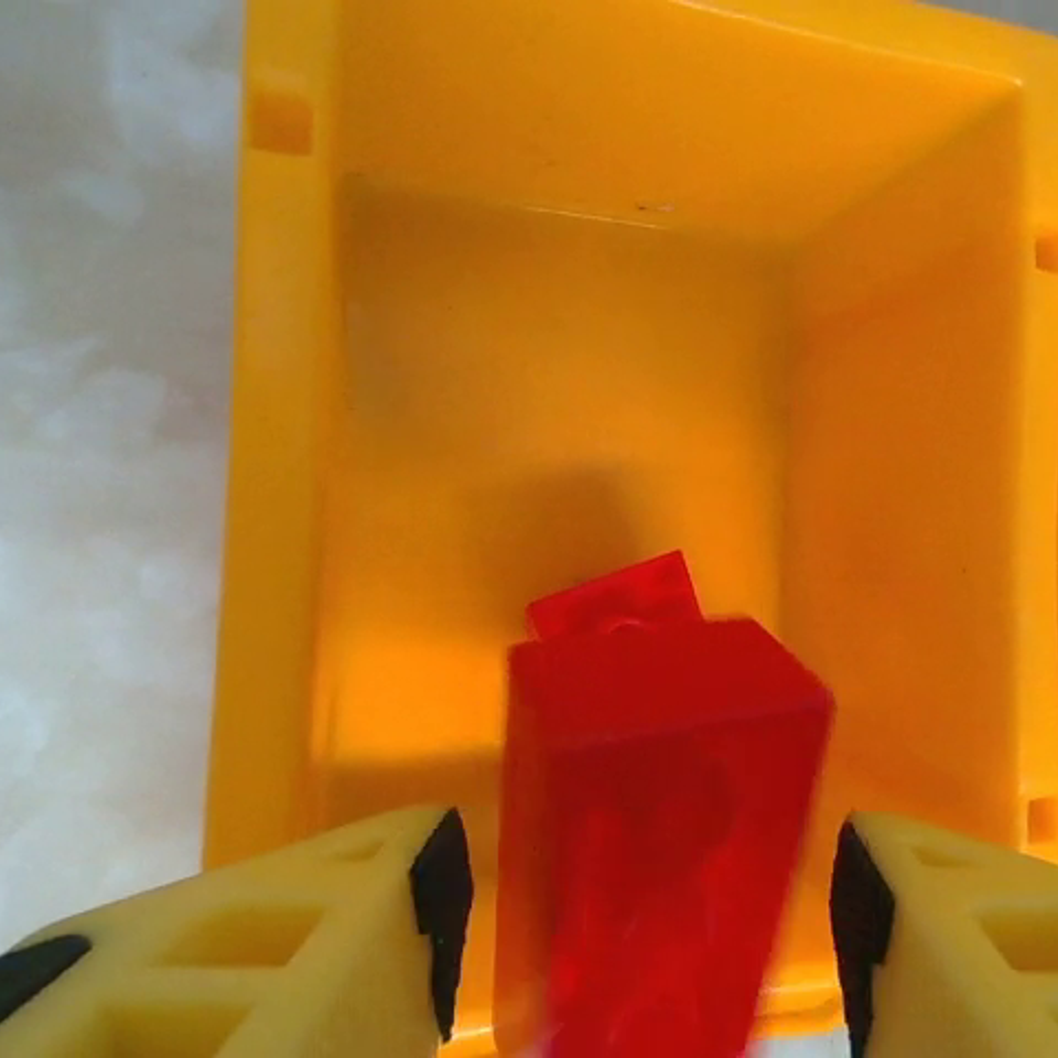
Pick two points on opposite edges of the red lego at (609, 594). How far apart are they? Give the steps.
True span ≈ 3.0 cm
Endpoints: (530, 604), (690, 585)
Span in the image = √((690 − 530)² + (604 − 585)²) = 161 px
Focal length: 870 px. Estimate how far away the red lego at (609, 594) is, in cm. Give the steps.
Distance = focal length × true span ÷ span in the image = 870 × 3.0 ÷ 161 = 16.2 cm
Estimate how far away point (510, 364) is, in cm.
18.3
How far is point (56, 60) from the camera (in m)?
0.160
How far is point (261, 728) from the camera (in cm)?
9.9
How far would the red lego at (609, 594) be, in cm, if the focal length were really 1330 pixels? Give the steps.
Distance = focal length × true span ÷ span in the image = 1330 × 3.0 ÷ 161 = 24.8 cm
